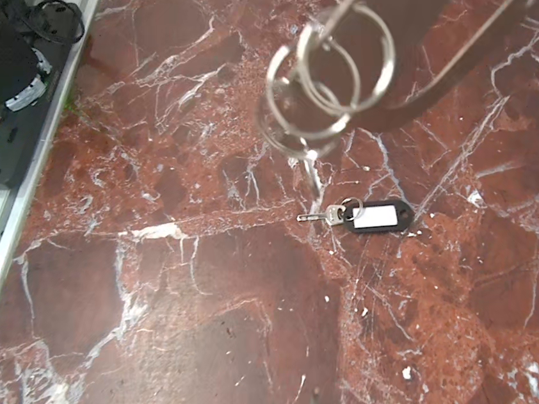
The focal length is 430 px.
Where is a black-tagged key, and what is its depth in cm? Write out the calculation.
Location: (386, 216)
Endpoints: (342, 219), (414, 214)
Size in the image = √((414 - 342)² + (219 - 214)²) = 72 px
Physical size ≈ 5.1 cm
Depth = focal length × physical size / size in the image = 430 × 5.1 / 72 = 30.5 cm
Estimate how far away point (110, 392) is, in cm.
27.6
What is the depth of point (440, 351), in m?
0.264
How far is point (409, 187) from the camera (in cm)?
31.5
